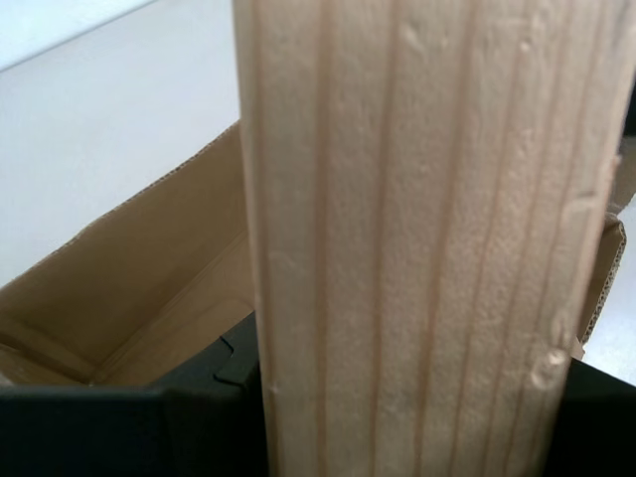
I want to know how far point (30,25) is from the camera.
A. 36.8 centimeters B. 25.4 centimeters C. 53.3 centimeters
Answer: A.
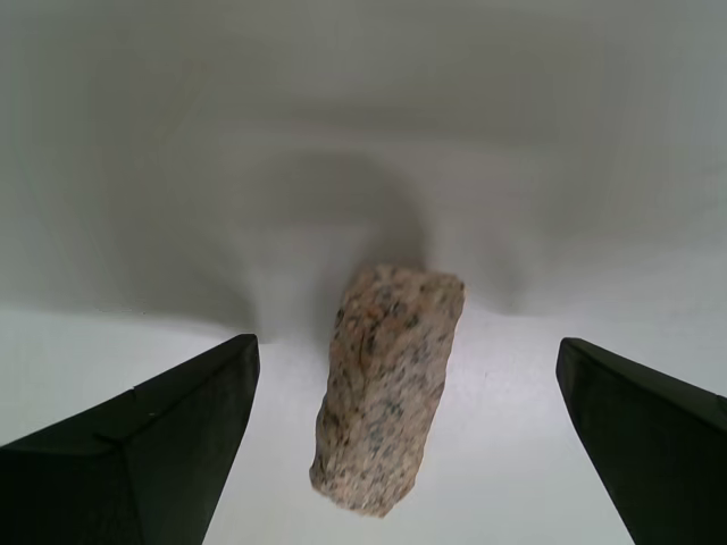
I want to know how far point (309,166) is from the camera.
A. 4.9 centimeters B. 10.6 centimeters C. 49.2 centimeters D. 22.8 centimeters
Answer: B.
